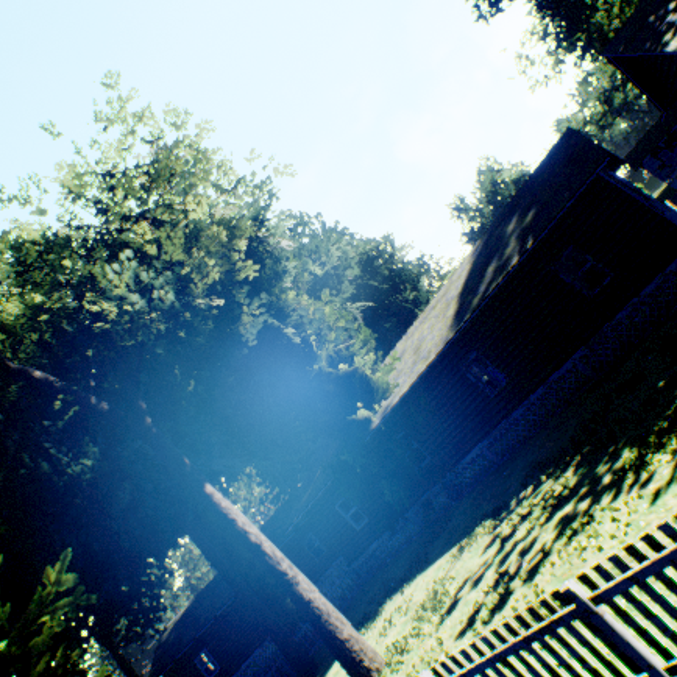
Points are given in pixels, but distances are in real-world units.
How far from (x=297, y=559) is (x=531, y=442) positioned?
22.7 meters

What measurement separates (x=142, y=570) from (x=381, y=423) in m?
12.3

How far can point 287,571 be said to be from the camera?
1356 cm

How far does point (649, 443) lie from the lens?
9.87 metres

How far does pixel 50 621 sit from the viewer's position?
37.4ft

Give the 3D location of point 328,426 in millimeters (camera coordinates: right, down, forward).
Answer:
(-510, 3889, 22372)

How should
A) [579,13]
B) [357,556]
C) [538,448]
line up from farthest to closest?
1. [579,13]
2. [357,556]
3. [538,448]

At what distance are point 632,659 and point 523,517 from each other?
26.6 ft

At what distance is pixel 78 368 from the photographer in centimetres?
2241

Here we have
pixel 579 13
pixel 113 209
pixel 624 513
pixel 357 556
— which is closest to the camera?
pixel 624 513

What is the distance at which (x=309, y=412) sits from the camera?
22835 mm

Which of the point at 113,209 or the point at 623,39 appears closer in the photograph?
the point at 623,39

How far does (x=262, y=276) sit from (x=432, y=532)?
44.3ft

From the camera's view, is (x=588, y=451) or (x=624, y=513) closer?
(x=624, y=513)

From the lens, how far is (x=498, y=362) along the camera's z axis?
18827 millimetres

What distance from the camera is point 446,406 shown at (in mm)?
20361

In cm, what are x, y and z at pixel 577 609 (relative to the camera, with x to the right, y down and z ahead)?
(236, 268, 522)

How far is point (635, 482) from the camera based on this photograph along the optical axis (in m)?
9.16

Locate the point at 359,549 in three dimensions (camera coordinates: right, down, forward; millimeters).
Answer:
(949, 10240, 24831)

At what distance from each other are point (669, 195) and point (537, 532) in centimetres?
5426

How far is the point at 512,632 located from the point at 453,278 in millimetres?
18844

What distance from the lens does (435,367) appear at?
66.0ft

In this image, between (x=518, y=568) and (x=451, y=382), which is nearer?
(x=518, y=568)
